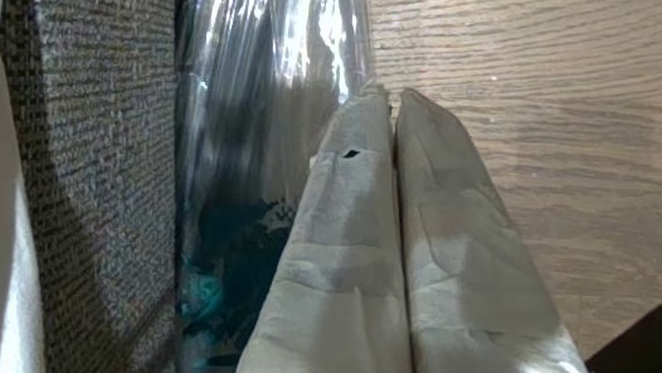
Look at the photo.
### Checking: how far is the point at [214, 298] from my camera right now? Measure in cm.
Approximately 46.1 cm.

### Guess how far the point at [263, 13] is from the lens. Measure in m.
About 0.480 m.

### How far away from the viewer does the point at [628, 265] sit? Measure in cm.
Depth: 55.4 cm.

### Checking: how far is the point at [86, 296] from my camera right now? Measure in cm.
Looks like 27.3 cm.

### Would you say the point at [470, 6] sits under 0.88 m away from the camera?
yes

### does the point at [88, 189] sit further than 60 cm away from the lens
no

